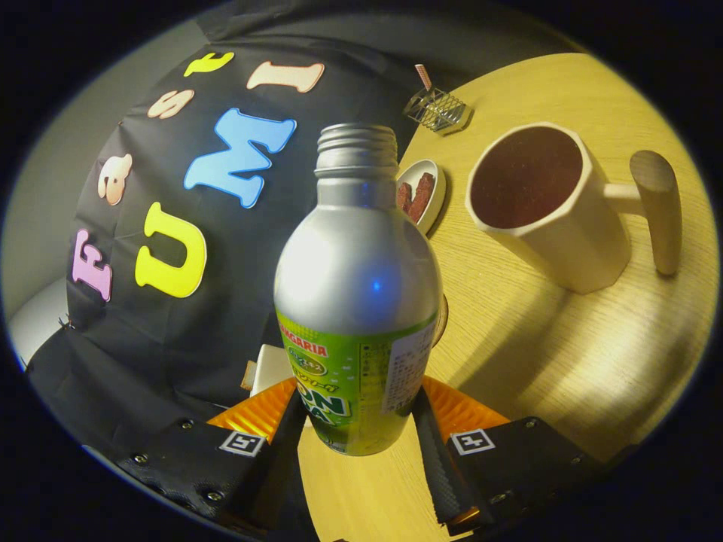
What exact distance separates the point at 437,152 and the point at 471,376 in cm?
46.6

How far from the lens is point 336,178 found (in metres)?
0.076

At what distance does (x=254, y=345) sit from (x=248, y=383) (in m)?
0.320

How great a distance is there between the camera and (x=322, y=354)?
0.254ft

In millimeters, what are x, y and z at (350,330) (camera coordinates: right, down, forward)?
(-3, 20, 71)

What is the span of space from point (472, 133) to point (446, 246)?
25.2 centimetres

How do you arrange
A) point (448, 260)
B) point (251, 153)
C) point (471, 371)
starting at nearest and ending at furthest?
point (471, 371)
point (448, 260)
point (251, 153)

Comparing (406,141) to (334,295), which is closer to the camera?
(334,295)

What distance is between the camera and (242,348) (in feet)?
2.268

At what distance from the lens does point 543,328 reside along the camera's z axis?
0.143 metres

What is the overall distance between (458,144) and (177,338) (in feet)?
3.260

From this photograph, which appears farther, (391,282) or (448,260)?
(448,260)

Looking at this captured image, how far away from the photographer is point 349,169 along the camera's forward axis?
2.86 inches

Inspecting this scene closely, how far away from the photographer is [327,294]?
71mm

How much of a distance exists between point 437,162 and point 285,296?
17.89 inches

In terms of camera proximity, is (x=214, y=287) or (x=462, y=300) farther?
(x=214, y=287)

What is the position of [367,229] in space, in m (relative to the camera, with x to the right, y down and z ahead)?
(0.002, -0.015, 0.075)

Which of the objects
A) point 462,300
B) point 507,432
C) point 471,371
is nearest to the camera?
point 507,432

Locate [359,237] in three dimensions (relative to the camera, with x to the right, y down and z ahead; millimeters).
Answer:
(-1, -12, 73)

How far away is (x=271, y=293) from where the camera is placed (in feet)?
2.234

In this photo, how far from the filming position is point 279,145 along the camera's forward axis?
0.608 meters

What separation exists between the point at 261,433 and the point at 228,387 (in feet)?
2.859

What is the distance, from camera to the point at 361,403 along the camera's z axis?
0.286ft
